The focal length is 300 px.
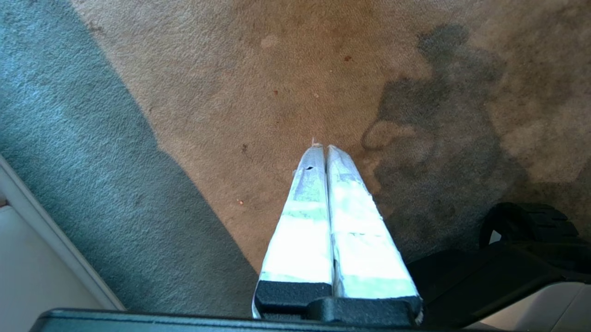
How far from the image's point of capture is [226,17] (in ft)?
1.49

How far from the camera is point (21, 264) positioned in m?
0.34

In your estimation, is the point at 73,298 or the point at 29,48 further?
the point at 29,48

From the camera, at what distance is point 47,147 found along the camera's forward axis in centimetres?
51.5

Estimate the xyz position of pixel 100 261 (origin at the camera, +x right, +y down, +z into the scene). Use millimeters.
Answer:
(-375, 173, 570)

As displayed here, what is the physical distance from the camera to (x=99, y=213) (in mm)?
544

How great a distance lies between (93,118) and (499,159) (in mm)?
684

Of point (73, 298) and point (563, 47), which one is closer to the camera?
point (73, 298)

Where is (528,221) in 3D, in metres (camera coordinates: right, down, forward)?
(0.325, 0.070, 0.415)

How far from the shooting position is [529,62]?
0.45 meters

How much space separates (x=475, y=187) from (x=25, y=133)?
0.78 metres

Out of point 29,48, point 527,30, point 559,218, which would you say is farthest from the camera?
point 29,48

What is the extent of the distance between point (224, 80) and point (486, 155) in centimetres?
44.5

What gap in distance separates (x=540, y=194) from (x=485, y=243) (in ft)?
0.42

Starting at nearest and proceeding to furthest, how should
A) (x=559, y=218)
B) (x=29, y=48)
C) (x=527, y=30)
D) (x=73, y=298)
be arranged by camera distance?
(x=73, y=298) < (x=559, y=218) < (x=527, y=30) < (x=29, y=48)

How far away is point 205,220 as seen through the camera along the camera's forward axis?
540 millimetres

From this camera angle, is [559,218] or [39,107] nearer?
[559,218]

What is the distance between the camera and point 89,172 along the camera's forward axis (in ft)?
1.72

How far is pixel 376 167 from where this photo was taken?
50.3cm

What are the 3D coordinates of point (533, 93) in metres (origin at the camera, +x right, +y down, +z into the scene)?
(0.371, -0.122, 0.463)

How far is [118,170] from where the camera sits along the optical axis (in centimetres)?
52.2

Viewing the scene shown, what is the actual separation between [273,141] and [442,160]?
0.925ft

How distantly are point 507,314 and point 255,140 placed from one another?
0.39 meters
